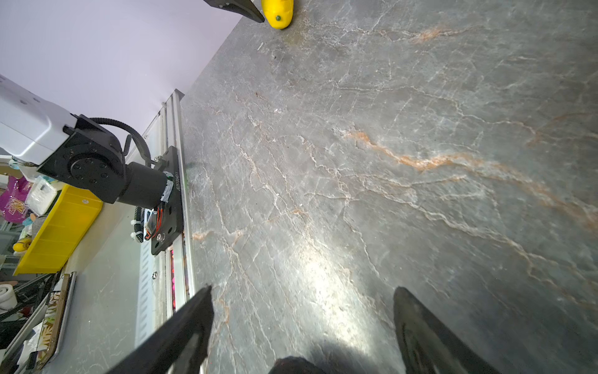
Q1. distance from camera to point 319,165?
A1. Roughly 8.0 inches.

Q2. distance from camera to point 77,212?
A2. Roughly 21.3 inches.

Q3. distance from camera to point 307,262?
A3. Roughly 7.0 inches.

